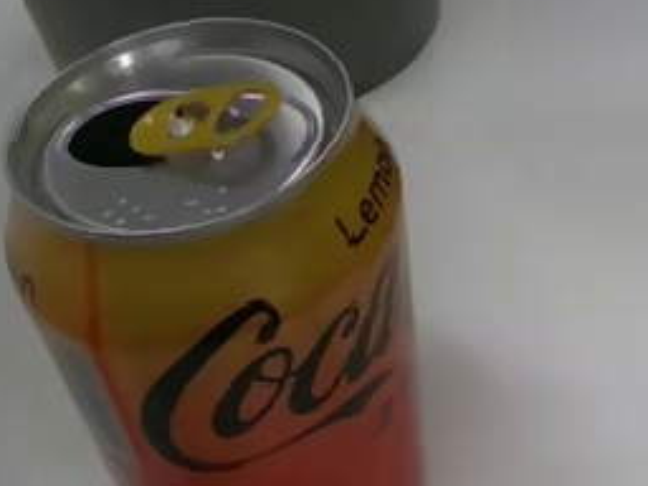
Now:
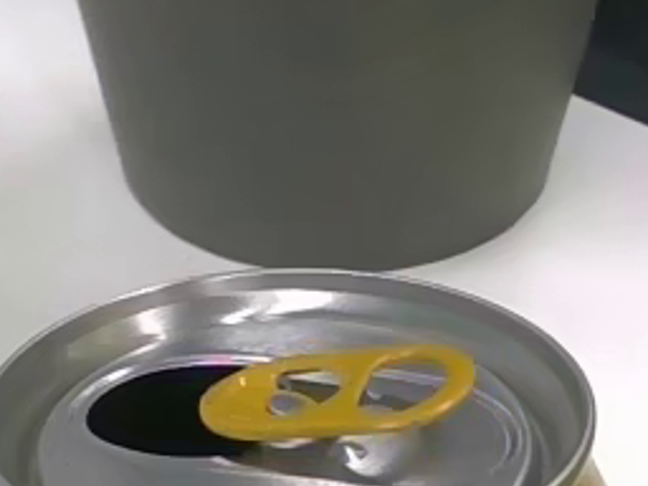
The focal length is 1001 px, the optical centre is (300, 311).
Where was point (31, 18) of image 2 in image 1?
out of view
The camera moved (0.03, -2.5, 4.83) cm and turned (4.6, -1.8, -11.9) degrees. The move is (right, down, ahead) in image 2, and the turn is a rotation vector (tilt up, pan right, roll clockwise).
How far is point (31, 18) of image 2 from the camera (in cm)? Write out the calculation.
Same point in image 1: out of view, so can't triangulate
Depth: about 45.6 cm
